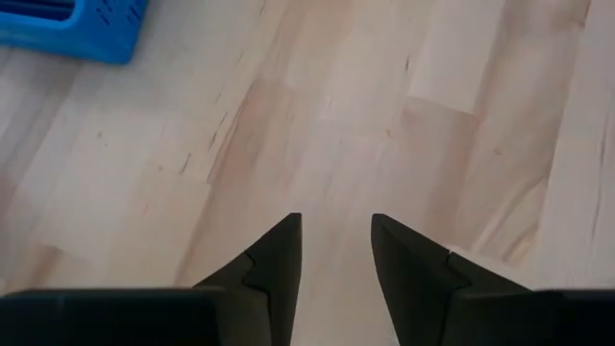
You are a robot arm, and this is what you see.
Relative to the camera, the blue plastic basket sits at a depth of 17 cm.
